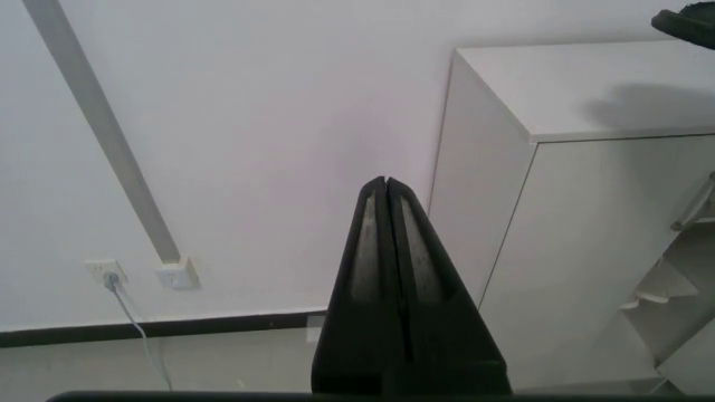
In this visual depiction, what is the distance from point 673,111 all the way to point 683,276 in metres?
0.531

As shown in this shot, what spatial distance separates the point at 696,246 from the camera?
69.0 cm

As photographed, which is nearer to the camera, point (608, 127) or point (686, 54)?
point (608, 127)

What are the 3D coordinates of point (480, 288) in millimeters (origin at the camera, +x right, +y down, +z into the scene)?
(167, 113, 494)

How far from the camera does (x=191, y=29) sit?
50.3cm

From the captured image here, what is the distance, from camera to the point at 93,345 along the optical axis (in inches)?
38.02

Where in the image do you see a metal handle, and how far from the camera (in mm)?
(697, 201), 418 mm

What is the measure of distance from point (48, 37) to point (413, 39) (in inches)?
19.64

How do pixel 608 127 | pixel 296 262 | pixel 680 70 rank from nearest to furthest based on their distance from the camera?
pixel 608 127 → pixel 680 70 → pixel 296 262

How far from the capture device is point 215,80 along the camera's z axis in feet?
1.802

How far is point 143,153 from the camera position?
61.9 cm

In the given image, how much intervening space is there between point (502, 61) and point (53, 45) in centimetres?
60.5

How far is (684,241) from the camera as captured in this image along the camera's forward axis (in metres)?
0.709

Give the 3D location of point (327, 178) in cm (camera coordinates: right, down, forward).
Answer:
(-5.4, -5.0, 68.5)

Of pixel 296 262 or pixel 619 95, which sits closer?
pixel 619 95

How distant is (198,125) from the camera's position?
0.593m

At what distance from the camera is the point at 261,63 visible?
53.8 cm

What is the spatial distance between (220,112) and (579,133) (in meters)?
0.494
